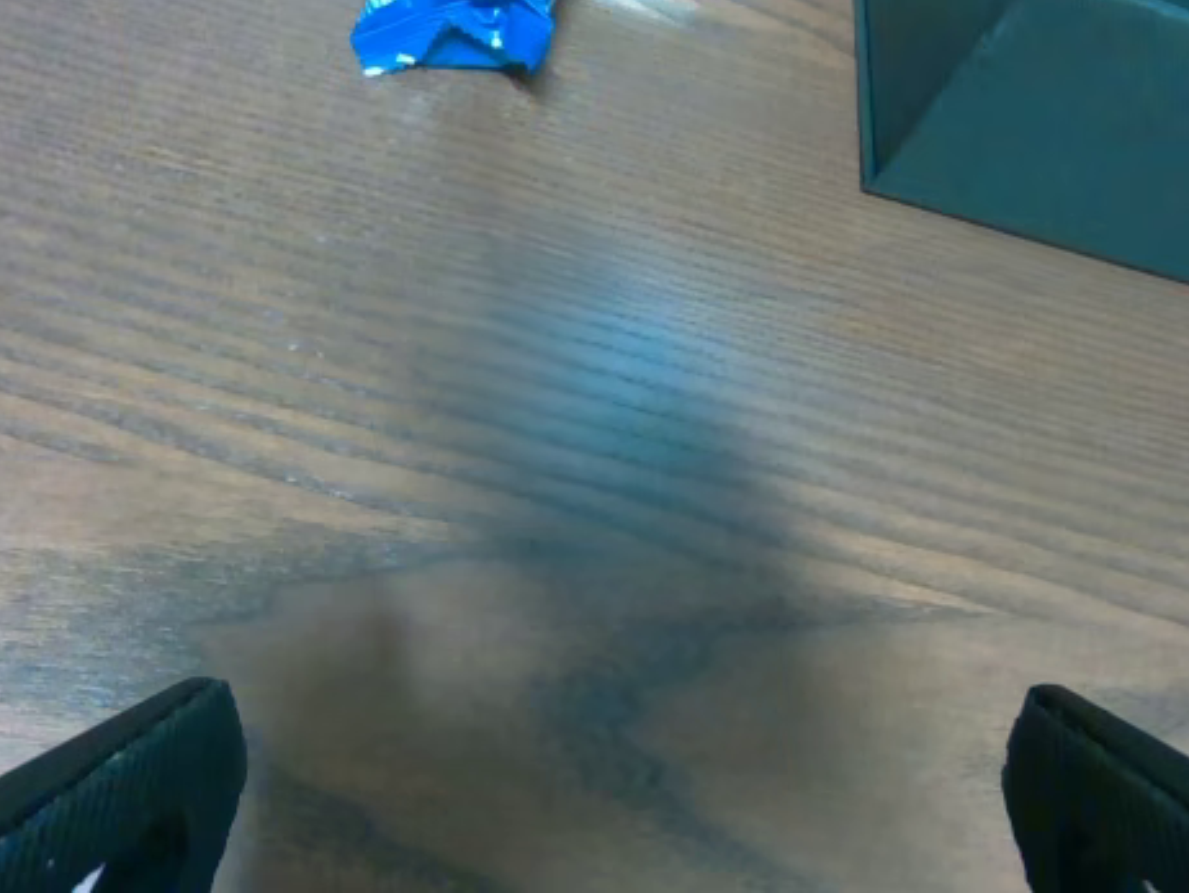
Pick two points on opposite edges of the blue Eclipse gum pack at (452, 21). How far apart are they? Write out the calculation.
Actual size: about 5.3 cm
Edge pixels: (359, 21), (552, 21)
Apparent size = 552 - 359 = 193 px
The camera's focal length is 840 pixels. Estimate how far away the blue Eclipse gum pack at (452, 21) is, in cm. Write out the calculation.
Distance from the camera = focal length * actual size / apparent size = 840 * 5.3 / 193 = 23.1 cm
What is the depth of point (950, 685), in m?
0.195
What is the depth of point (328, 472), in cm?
18.0
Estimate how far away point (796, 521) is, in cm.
20.3
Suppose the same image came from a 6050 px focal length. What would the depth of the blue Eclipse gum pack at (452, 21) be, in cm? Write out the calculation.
Distance from the camera = focal length * actual size / apparent size = 6050 * 5.3 / 193 = 166.1 cm
